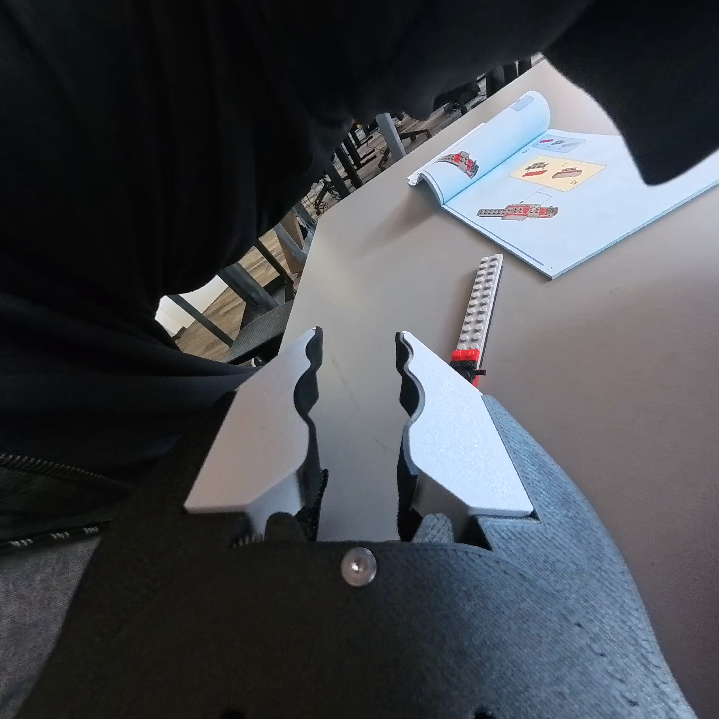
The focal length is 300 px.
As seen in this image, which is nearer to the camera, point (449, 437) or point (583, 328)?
point (449, 437)

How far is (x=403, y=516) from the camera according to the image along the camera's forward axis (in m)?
0.157

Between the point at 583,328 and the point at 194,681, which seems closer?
the point at 194,681

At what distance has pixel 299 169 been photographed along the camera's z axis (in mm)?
139

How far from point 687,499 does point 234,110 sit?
8.60 inches

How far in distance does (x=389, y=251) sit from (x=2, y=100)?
12.06 inches

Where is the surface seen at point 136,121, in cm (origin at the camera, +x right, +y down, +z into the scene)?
(-7.9, -8.4, 10.7)

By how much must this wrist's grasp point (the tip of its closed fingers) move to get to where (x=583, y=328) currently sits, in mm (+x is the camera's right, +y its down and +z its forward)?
(125, -2, 14)

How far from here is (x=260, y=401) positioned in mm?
90

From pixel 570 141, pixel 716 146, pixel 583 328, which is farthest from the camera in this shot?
pixel 570 141

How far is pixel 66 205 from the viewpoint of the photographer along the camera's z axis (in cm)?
11.8

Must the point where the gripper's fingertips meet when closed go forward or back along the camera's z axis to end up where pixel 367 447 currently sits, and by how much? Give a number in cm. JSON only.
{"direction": "forward", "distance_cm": 4.7}

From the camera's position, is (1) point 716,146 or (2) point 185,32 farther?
(2) point 185,32

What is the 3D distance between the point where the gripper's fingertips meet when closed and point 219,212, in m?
0.085

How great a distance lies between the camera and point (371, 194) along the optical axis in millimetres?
531

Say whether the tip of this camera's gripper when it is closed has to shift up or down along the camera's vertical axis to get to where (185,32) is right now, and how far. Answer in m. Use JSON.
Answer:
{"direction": "up", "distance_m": 0.093}

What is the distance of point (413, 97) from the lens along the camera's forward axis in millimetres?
108

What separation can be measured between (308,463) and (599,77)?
111 millimetres

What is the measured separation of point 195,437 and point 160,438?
0.120m

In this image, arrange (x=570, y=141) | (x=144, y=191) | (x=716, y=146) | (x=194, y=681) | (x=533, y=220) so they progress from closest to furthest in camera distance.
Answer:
(x=194, y=681), (x=716, y=146), (x=144, y=191), (x=533, y=220), (x=570, y=141)

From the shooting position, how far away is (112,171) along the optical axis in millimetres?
117

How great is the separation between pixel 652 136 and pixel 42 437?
0.747 ft

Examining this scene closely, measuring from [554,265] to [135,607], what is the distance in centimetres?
25.1

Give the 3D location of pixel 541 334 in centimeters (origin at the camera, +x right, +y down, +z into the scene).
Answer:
(10.8, -1.5, 17.9)

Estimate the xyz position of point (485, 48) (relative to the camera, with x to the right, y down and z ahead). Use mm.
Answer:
(34, -84, 81)

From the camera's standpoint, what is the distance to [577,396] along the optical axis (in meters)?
0.148

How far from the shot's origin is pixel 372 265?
1.178 feet
